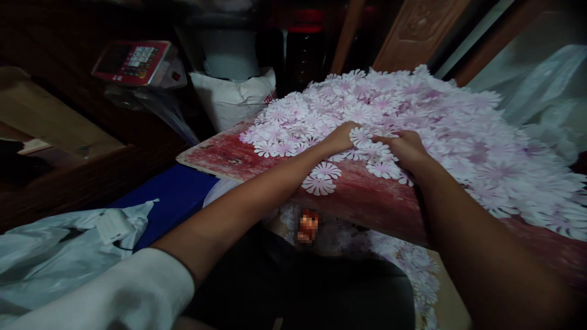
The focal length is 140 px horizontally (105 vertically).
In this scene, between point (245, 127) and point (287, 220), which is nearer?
point (245, 127)

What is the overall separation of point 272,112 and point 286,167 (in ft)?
0.796

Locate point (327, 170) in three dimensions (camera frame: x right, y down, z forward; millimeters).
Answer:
(80, 14, 280)

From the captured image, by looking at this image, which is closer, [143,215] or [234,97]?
[234,97]

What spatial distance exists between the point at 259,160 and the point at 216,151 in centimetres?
10.2

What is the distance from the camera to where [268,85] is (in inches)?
21.31

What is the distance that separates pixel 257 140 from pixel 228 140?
2.85 inches

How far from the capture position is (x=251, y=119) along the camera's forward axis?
443 mm

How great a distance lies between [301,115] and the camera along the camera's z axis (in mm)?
396

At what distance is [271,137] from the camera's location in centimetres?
32.3

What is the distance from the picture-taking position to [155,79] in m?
0.315

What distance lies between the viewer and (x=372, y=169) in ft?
0.927

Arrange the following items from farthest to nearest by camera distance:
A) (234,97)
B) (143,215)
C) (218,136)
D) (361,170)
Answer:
(143,215) → (234,97) → (218,136) → (361,170)

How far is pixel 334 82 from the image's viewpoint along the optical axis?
405mm

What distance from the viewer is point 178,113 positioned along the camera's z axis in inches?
18.30

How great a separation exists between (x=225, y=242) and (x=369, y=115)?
1.433 ft

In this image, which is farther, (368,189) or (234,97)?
(234,97)

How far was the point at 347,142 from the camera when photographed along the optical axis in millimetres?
284

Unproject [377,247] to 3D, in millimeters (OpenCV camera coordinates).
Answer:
(351, 424, 557)

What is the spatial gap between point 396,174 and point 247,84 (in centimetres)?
56.9

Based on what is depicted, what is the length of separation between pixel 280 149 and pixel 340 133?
13.3 centimetres

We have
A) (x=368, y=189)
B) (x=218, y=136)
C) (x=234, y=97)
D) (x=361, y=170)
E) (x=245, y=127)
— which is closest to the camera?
(x=368, y=189)

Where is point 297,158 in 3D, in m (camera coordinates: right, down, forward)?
(0.017, -0.013, 0.236)
